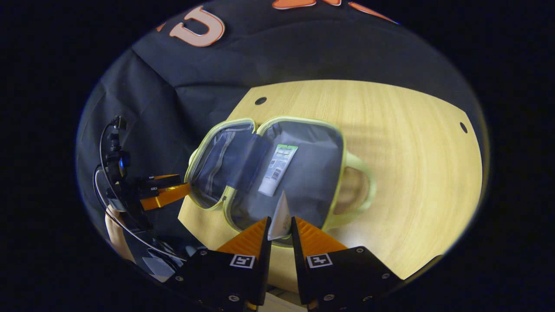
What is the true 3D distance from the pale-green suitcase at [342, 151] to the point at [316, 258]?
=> about 8.9 inches
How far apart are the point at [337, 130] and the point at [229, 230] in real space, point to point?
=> about 15.6 inches
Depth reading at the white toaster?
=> There isn't a white toaster in this view.
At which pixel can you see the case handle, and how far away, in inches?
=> [372, 187], 9.7 inches
